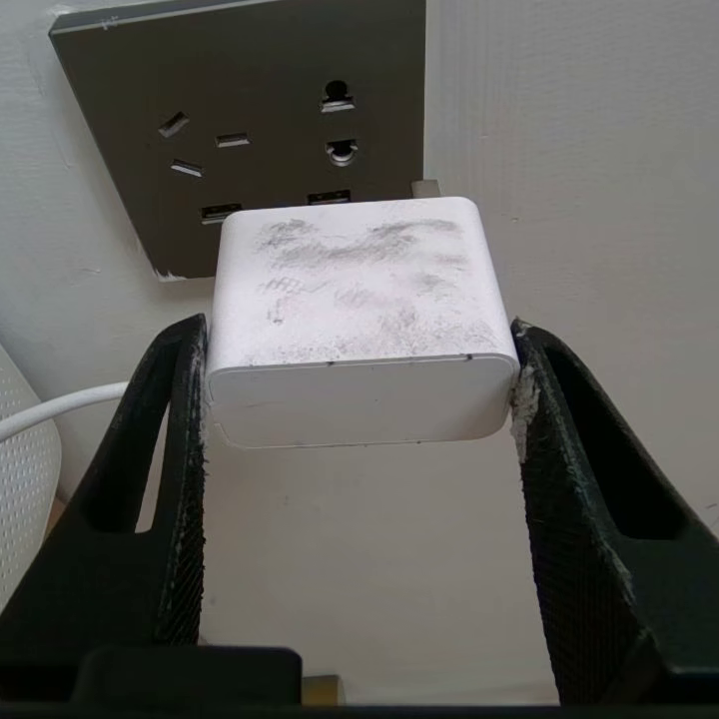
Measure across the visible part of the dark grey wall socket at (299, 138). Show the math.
Real span ≈ 7.9 cm
Edges: (95, 138), (422, 138)
Span in pixels = 422 - 95 = 327 px
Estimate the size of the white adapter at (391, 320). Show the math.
Real span ≈ 5.5 cm
Edges: (211, 330), (506, 315)
Span in pixels = √((506 - 211)² + (330 - 315)²) = 295 px
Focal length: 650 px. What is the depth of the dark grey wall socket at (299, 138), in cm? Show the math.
Depth = focal length · real span / span in pixels = 650 · 7.9 / 327 = 15.7 cm
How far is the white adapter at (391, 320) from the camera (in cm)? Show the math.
Depth = focal length · real span / span in pixels = 650 · 5.5 / 295 = 12.1 cm
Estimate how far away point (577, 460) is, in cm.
9.5
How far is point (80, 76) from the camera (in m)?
0.143
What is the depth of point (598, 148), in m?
0.170
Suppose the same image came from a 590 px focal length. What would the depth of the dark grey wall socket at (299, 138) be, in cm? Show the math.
Depth = focal length · real span / span in pixels = 590 · 7.9 / 327 = 14.3 cm
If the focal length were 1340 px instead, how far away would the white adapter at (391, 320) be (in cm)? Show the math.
Depth = focal length · real span / span in pixels = 1340 · 5.5 / 295 = 25.0 cm
